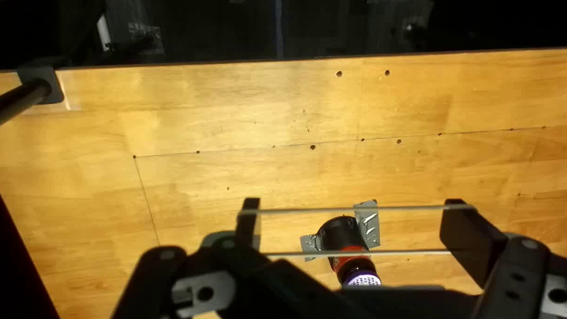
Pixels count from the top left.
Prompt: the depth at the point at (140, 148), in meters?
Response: about 0.577 meters

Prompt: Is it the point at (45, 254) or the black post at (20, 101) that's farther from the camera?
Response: the point at (45, 254)

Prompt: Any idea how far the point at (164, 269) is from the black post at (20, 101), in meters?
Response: about 0.467 meters

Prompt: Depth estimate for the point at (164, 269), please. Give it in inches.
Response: about 4.0 inches

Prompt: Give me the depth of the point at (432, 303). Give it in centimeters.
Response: about 9.0 centimeters

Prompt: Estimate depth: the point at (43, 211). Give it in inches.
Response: about 24.1 inches

